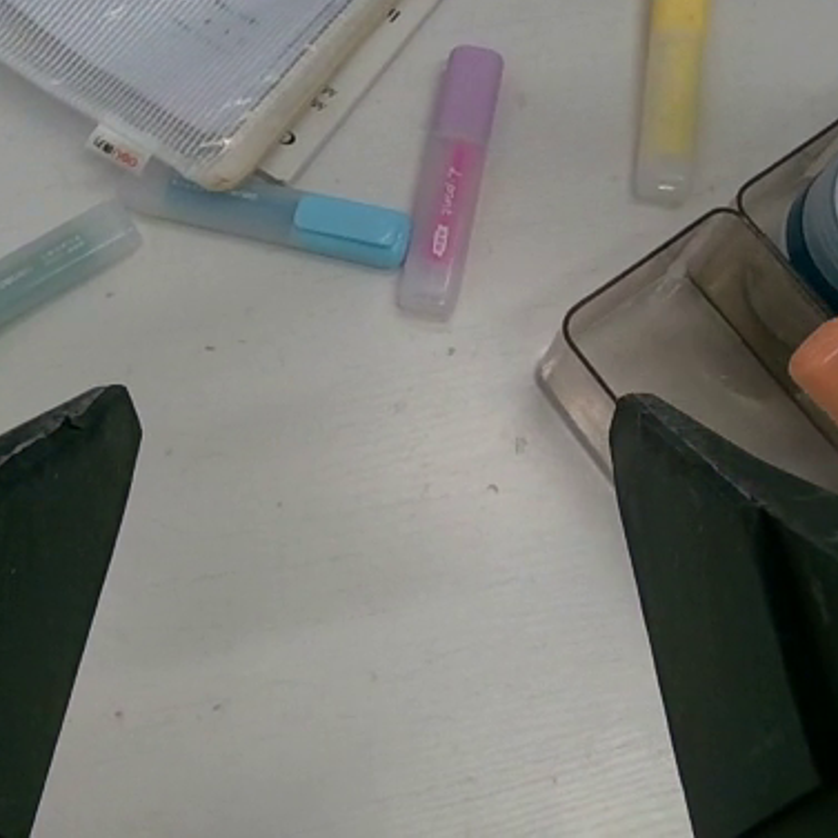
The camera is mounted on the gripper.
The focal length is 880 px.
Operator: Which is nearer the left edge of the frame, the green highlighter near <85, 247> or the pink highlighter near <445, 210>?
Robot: The green highlighter
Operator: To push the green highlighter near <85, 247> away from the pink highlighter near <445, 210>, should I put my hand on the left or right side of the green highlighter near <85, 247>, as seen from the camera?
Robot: Right
